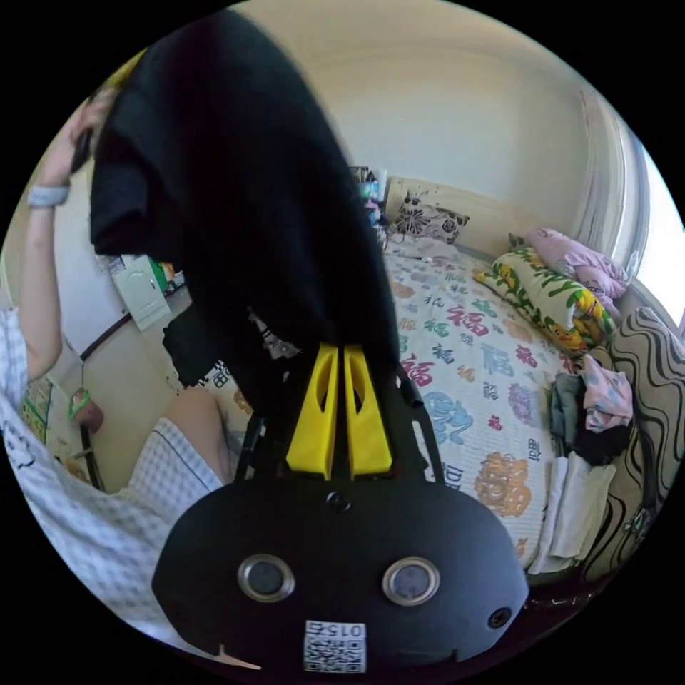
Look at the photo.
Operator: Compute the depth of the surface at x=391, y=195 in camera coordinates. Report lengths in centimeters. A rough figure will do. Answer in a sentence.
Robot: From the viewpoint of this photo, the surface at x=391, y=195 is 180 centimeters away.
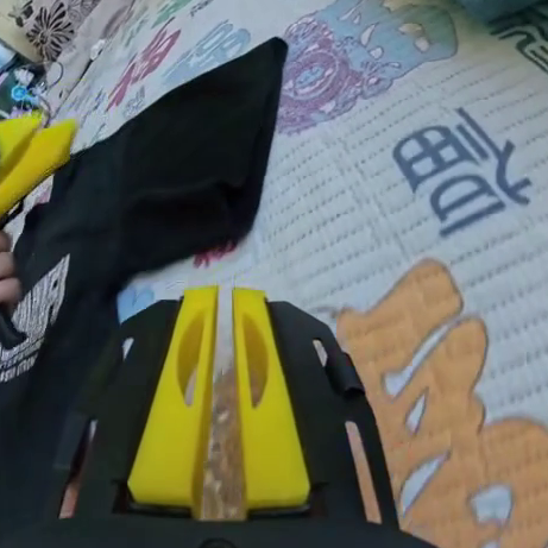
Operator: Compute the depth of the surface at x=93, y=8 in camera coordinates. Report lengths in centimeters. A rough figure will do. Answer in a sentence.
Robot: From the viewpoint of this photo, the surface at x=93, y=8 is 113 centimeters away.
